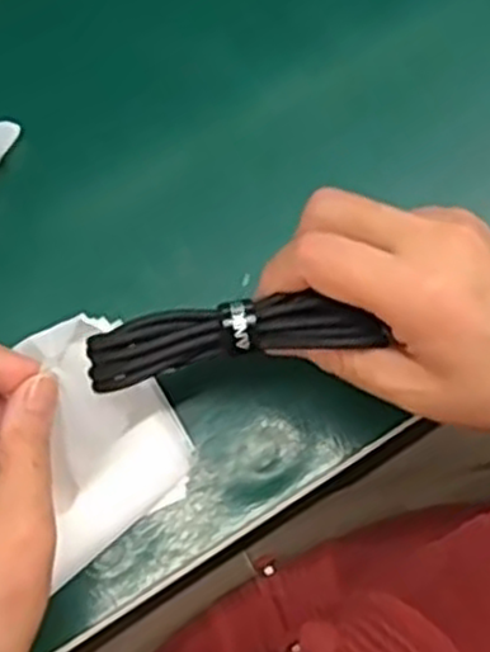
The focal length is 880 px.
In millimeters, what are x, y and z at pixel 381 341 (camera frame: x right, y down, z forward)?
(49, 5, 325)

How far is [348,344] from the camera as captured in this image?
326 mm

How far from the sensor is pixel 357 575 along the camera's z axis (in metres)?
0.376

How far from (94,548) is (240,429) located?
0.260 ft

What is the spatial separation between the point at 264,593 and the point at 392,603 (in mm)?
131

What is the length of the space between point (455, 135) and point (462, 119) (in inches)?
0.64

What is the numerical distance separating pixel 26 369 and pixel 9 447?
2.9 cm

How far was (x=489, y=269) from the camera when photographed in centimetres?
31.1

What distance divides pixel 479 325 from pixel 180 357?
109mm

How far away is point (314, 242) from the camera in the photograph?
31.2 centimetres

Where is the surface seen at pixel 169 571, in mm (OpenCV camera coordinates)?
(-32, 101, 383)

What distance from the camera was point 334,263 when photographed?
30.9cm

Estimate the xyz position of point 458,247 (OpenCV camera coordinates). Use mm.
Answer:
(74, -28, 308)

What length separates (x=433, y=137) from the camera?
796 millimetres

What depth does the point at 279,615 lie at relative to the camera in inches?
14.92

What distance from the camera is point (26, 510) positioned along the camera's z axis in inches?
11.88

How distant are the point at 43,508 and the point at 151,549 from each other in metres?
0.088

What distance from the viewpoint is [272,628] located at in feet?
1.237
